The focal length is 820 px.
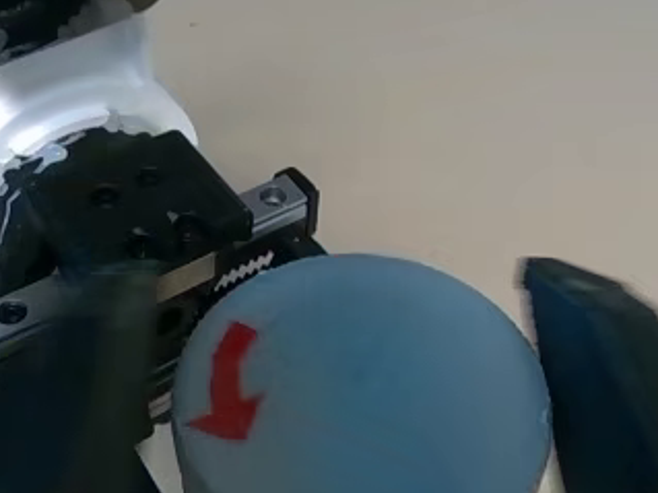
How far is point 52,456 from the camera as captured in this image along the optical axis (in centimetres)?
8.1

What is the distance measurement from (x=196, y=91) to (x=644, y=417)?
1.405ft

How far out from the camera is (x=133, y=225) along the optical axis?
14.6cm

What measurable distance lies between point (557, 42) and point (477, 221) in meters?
0.176

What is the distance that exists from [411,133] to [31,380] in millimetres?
385

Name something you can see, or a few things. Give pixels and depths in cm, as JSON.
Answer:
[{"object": "cap", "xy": [359, 405], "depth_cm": 10.9}]

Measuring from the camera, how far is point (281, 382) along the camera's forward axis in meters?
0.112

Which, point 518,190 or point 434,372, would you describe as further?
point 518,190

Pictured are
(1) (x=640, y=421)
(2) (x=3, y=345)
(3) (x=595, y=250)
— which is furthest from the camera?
(3) (x=595, y=250)

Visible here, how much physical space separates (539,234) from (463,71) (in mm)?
142

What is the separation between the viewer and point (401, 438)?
10.6cm

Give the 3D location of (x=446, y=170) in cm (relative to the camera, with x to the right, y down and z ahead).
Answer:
(6.2, -4.1, 43.6)

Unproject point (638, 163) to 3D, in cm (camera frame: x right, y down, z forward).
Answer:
(16.3, -4.4, 43.9)

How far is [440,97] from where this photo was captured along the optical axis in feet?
1.577

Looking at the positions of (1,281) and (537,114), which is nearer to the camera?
(1,281)

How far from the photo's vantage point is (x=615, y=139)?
45.3 cm

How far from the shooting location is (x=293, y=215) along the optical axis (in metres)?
0.160

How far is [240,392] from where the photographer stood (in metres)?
0.111
